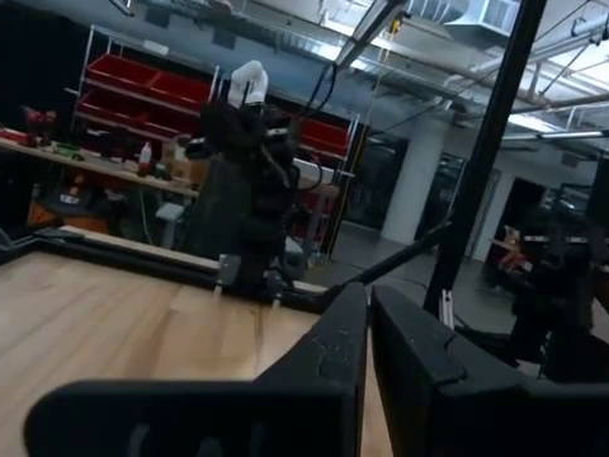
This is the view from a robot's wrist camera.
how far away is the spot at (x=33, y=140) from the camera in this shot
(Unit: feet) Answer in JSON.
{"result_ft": 9.5}
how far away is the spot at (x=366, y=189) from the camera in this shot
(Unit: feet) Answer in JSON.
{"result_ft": 16.1}
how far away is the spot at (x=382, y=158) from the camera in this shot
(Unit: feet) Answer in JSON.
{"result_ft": 15.9}
